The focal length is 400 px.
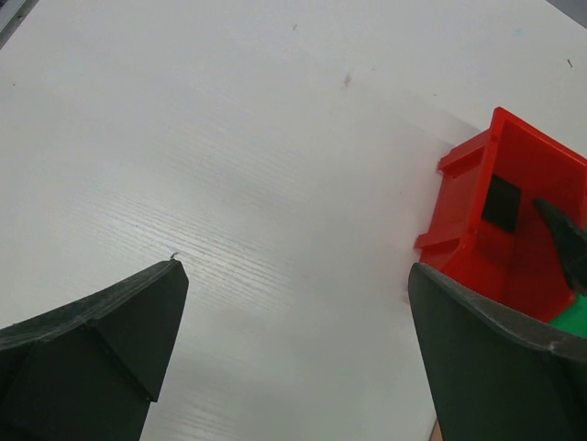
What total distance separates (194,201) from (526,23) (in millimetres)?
472

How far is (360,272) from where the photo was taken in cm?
36.3

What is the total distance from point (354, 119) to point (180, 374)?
0.908ft

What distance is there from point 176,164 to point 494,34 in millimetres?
409

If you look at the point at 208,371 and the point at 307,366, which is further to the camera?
the point at 307,366

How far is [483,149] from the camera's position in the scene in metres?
0.339

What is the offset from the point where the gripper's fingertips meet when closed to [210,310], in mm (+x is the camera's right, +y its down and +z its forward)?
(-67, 54, 171)

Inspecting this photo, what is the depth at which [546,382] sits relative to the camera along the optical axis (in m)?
0.059

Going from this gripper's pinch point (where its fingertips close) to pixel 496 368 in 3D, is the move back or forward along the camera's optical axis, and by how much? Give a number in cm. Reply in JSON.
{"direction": "back", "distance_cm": 7.3}

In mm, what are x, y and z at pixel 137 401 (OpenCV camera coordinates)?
(-43, 50, 111)

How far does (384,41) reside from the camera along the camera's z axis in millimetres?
424

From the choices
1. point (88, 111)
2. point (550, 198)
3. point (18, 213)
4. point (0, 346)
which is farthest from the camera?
point (550, 198)

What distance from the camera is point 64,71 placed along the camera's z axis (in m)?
0.327

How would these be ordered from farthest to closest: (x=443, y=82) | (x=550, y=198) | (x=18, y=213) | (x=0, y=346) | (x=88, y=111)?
1. (x=443, y=82)
2. (x=550, y=198)
3. (x=88, y=111)
4. (x=18, y=213)
5. (x=0, y=346)

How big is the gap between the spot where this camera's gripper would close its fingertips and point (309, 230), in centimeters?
20.8

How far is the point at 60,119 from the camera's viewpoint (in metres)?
0.319

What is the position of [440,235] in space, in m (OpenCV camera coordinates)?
(0.130, 0.014, 0.347)

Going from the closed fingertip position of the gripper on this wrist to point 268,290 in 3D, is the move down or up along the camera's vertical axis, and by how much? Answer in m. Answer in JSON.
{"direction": "down", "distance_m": 0.041}

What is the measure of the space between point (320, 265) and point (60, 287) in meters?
0.203

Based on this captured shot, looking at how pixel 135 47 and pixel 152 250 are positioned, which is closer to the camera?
pixel 152 250

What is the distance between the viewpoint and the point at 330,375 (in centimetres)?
33.6

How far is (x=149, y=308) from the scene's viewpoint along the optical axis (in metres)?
0.118

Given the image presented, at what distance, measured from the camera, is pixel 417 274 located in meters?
0.134

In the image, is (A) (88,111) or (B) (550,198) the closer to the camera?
(A) (88,111)

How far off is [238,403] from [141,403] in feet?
0.718

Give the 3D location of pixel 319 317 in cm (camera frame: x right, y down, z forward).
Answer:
(2.3, 8.4, 34.4)

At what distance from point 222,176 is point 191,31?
13.9 centimetres
